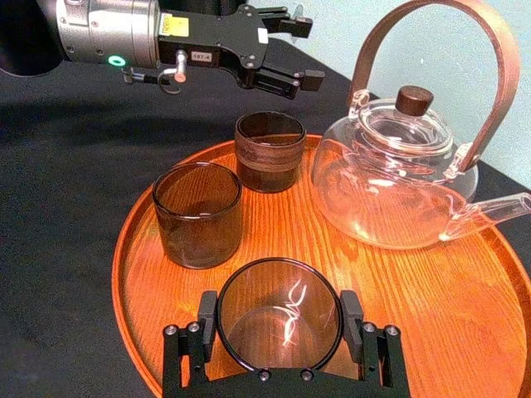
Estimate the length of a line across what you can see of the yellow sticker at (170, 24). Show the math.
Physical size ≈ 2.5 cm
Opposite edges: (160, 24), (189, 26)
Size in pixels = √((189 - 160)² + (26 - 24)²) = 29 px
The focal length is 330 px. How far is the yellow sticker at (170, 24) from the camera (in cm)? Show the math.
Distance = focal length · physical size / size in pixels = 330 · 2.5 / 29 = 28.4 cm
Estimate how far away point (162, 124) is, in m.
0.440
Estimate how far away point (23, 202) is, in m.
0.312
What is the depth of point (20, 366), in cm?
20.2
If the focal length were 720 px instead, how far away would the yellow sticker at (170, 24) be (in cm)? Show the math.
Distance = focal length · physical size / size in pixels = 720 · 2.5 / 29 = 62.1 cm
